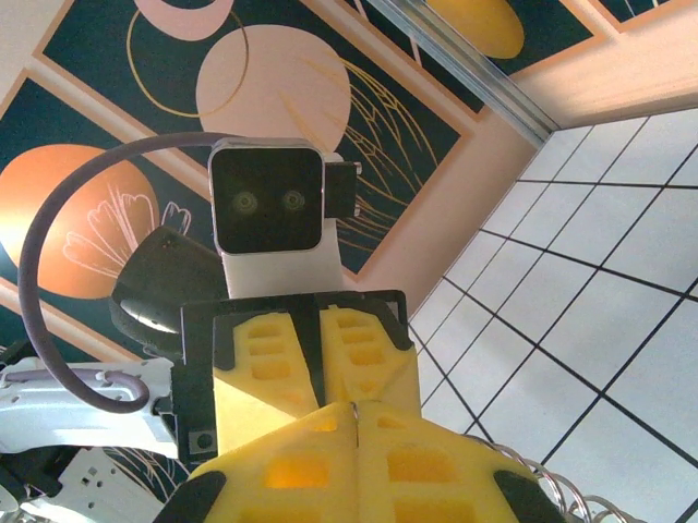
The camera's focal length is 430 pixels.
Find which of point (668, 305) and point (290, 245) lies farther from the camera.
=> point (668, 305)
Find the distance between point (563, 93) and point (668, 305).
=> 0.417 metres
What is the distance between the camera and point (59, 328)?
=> 0.748 metres
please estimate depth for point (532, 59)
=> 0.613 metres
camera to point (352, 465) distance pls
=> 0.065 metres
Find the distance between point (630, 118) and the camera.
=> 0.564 metres
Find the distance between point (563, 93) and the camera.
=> 0.636 metres
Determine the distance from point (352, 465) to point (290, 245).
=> 0.120 metres
